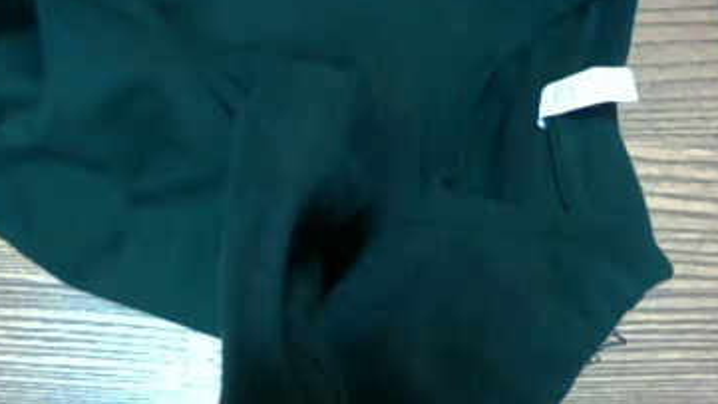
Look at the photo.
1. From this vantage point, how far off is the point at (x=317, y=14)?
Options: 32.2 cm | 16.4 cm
32.2 cm
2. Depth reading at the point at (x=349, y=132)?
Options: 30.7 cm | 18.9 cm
30.7 cm
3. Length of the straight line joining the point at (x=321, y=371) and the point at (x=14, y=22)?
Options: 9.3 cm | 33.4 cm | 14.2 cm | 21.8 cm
21.8 cm
